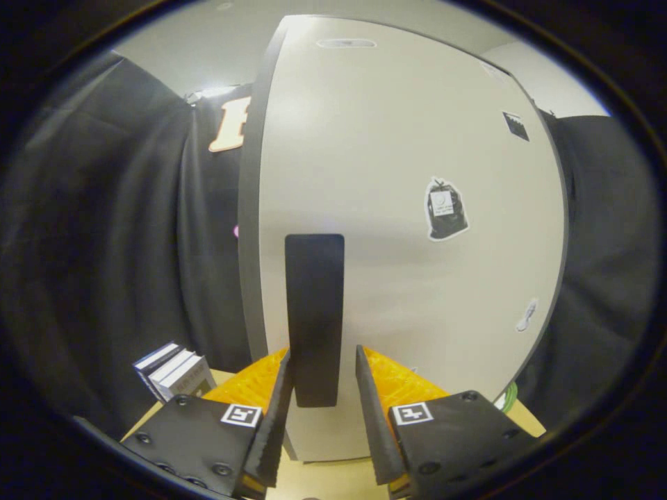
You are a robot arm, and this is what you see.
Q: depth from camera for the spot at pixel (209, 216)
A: Around 664 mm.
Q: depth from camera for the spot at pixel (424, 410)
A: Around 60 mm.
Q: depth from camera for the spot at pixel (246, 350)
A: Around 677 mm.
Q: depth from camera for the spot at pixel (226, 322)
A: Around 675 mm.
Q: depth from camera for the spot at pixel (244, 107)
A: Around 657 mm.
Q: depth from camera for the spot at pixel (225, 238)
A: Around 663 mm.
